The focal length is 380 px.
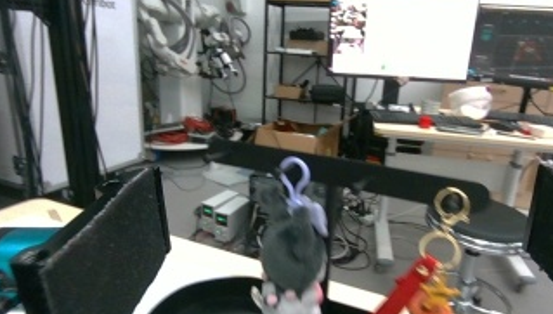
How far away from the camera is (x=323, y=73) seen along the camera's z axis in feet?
10.90

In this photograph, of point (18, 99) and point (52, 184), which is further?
point (52, 184)

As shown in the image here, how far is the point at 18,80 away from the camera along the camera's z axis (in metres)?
1.17

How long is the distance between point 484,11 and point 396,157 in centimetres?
74.2

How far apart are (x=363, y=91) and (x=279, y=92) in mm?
693

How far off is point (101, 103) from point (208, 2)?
1.69 meters

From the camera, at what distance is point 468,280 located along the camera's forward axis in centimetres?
121.0

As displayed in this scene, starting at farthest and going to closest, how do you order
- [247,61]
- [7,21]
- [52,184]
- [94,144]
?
[247,61] → [52,184] → [94,144] → [7,21]

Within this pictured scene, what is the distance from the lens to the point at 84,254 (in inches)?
2.51

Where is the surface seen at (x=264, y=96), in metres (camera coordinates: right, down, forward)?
(-0.096, -0.509, 3.197)

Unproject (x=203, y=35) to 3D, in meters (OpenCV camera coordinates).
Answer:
(-0.574, -0.967, 3.071)

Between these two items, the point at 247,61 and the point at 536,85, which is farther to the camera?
the point at 247,61

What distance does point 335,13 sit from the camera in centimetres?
163.1

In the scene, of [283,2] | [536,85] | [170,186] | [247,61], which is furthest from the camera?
[247,61]

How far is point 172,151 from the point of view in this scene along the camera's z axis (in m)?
3.04

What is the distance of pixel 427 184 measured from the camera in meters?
0.28

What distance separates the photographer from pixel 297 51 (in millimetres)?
3079

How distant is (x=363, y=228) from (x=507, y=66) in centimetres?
102.4

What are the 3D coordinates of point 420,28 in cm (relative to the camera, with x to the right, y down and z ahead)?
(61.3, -54.6, 156.7)

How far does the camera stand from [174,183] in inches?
97.87

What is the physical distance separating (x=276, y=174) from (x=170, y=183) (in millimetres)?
2263

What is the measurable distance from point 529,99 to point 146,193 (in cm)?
198.1

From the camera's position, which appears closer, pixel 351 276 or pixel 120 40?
pixel 351 276
